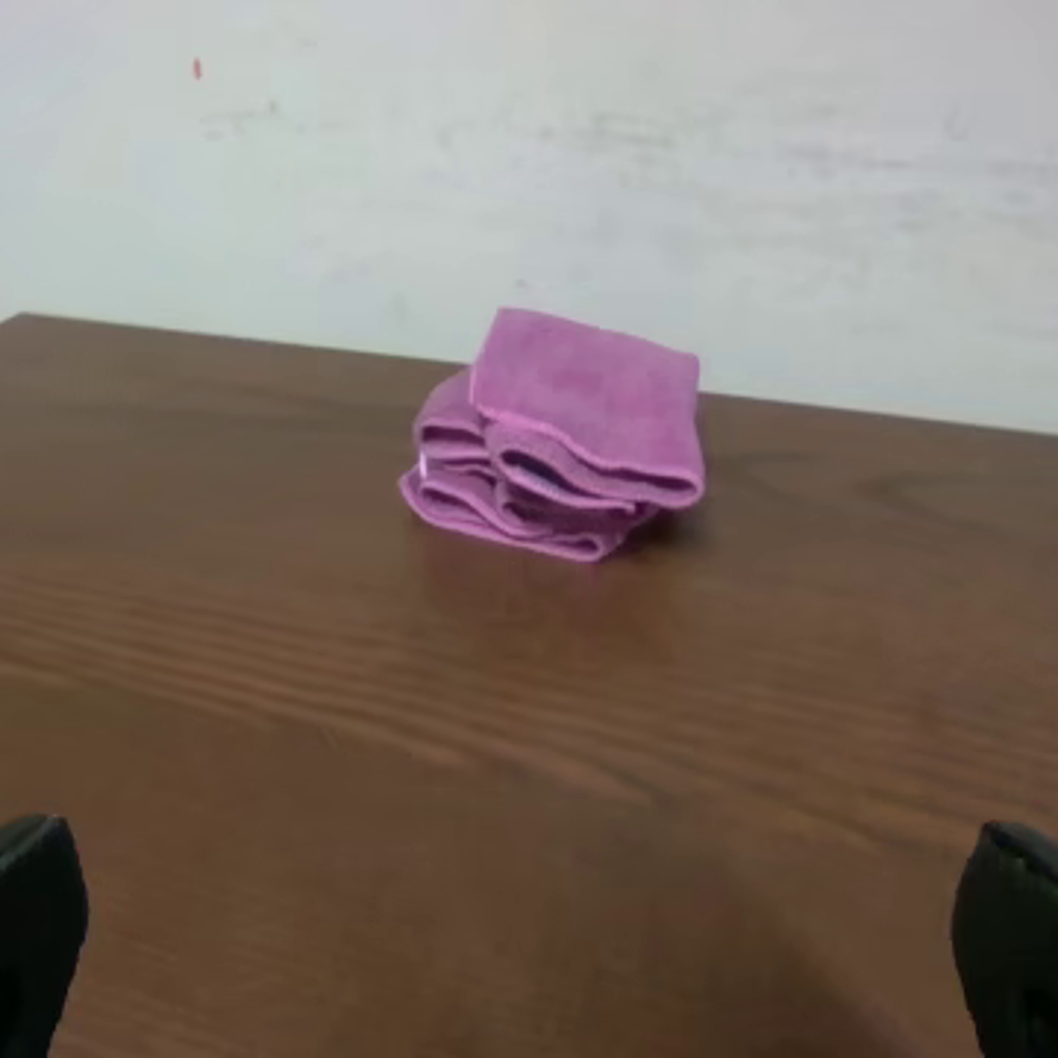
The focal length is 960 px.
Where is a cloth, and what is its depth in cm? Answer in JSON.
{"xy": [553, 465], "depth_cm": 41.1}
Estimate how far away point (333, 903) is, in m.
0.288
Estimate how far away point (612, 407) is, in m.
0.442
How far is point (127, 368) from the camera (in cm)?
64.8
